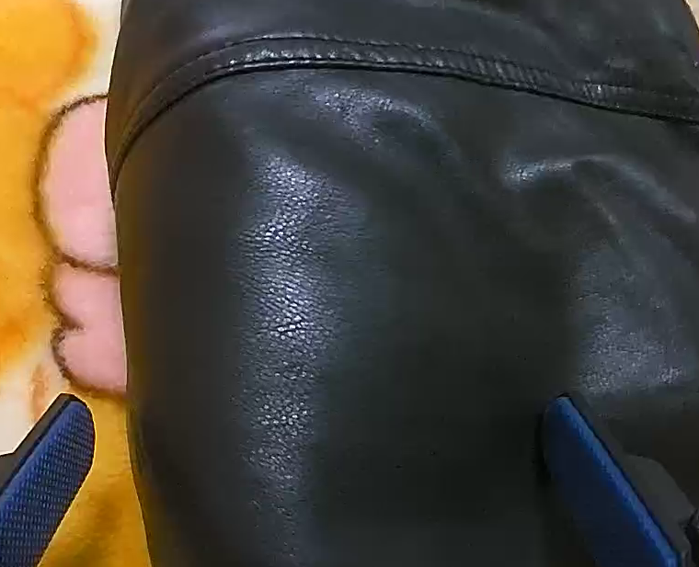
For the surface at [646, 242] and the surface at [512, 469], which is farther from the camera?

The surface at [646, 242] sits farther back.

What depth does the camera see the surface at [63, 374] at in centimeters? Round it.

About 15 centimetres from the camera.

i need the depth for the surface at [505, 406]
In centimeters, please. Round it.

Close to 11 centimetres.

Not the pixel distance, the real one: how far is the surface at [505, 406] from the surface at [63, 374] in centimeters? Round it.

Around 12 centimetres, point to point.

